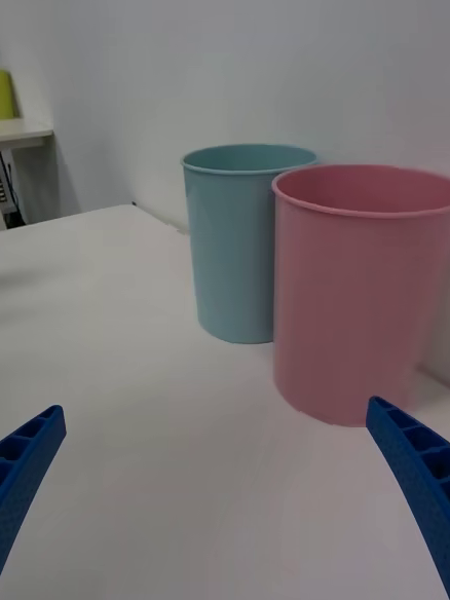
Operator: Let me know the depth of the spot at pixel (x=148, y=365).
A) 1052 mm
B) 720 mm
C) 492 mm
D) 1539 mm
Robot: C) 492 mm
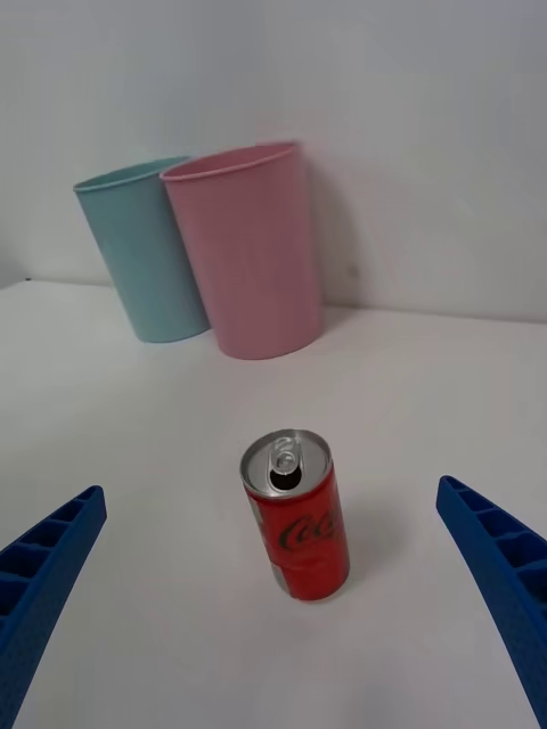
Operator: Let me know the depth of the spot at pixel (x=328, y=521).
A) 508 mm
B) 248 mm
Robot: B) 248 mm
